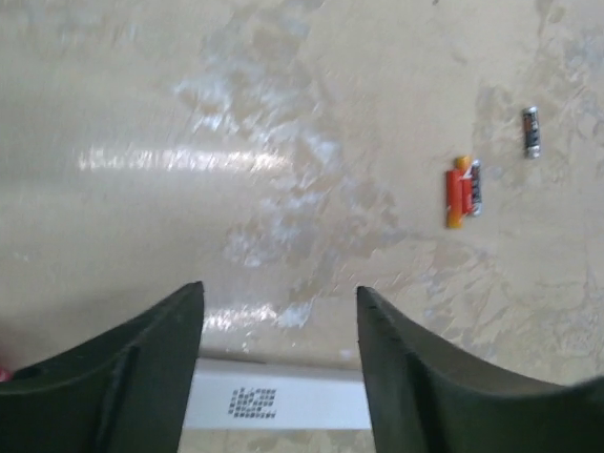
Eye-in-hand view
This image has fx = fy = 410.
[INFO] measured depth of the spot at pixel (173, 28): 21 cm
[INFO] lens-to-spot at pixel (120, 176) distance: 20 cm
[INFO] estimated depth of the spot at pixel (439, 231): 30 cm
